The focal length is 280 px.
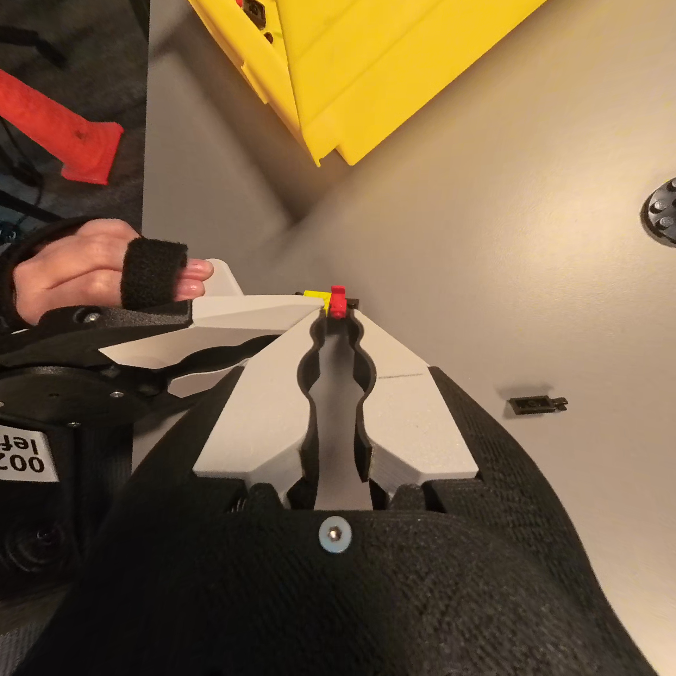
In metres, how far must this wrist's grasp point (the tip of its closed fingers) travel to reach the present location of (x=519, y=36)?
0.182

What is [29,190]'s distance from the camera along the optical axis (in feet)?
4.806

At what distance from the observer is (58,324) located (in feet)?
0.361

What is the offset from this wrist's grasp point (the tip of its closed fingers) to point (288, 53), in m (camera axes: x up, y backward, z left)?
(0.087, 0.053, 0.017)

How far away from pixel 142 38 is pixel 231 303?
6.792 feet

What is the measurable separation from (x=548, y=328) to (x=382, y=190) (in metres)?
0.118

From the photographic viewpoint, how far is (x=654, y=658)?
11.5 centimetres

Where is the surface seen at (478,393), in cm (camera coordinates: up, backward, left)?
(-2.8, -14.5, -7.2)

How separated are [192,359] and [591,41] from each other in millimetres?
268

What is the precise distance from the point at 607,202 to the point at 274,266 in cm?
18.1

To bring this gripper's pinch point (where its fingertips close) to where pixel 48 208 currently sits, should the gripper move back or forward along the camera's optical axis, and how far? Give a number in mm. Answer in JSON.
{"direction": "forward", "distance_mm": 1266}

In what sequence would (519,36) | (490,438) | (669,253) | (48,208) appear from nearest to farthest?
(490,438) → (669,253) → (519,36) → (48,208)

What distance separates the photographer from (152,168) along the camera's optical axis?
23.2 cm

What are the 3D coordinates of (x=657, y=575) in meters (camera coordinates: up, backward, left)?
(-0.098, -0.117, -0.132)

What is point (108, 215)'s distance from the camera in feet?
4.257

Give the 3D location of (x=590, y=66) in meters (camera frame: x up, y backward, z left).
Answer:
(0.138, -0.144, -0.128)

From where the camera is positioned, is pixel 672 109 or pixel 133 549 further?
pixel 672 109

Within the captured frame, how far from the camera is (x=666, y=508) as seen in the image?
11.9cm

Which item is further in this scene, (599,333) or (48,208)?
(48,208)

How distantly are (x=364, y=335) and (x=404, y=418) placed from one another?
0.043 m

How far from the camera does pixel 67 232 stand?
0.152 m

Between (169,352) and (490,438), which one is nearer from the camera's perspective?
(490,438)

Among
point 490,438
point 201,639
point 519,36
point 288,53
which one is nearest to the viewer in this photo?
point 201,639

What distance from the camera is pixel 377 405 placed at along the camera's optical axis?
81 millimetres

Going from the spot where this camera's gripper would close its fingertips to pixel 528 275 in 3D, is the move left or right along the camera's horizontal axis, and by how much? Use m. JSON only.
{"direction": "right", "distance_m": 0.097}

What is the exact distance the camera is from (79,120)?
3.982 ft

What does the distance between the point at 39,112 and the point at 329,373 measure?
1737 millimetres
